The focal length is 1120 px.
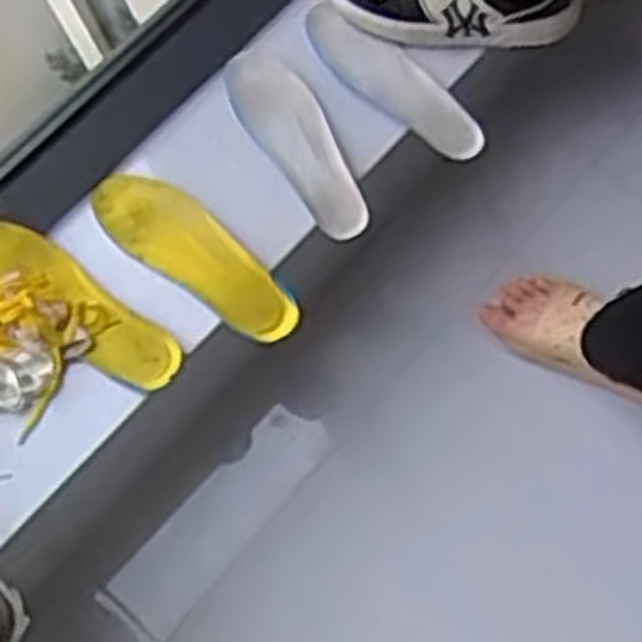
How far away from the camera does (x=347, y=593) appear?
1.719 meters

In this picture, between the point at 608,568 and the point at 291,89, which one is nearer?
the point at 291,89

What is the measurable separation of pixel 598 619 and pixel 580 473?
22.1 cm

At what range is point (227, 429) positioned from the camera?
4.662 ft

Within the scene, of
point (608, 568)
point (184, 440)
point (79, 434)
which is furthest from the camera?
point (608, 568)

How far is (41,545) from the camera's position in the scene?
1.224 meters

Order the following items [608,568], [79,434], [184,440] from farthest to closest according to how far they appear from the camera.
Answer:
[608,568] → [184,440] → [79,434]

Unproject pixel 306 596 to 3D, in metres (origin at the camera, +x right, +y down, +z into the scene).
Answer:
(-0.020, 0.415, 1.718)

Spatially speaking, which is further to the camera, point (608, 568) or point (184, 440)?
point (608, 568)

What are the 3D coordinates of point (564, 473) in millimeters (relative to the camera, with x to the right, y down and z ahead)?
(383, 241, 1744)

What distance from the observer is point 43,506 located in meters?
1.177

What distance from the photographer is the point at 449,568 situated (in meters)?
1.729

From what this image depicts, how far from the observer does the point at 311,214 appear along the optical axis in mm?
1229

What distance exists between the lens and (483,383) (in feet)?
5.929

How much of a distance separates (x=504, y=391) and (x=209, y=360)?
0.712 metres

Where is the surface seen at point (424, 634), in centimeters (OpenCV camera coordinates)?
(15.7, 47.1, 169.6)

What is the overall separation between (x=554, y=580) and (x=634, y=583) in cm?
12.2

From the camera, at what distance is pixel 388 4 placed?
1.254m

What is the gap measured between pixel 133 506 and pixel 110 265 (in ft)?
1.022

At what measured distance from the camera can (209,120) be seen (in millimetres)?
1282

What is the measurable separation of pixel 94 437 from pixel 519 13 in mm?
644

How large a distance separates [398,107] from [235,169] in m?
0.197

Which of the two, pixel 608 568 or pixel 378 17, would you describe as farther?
pixel 608 568
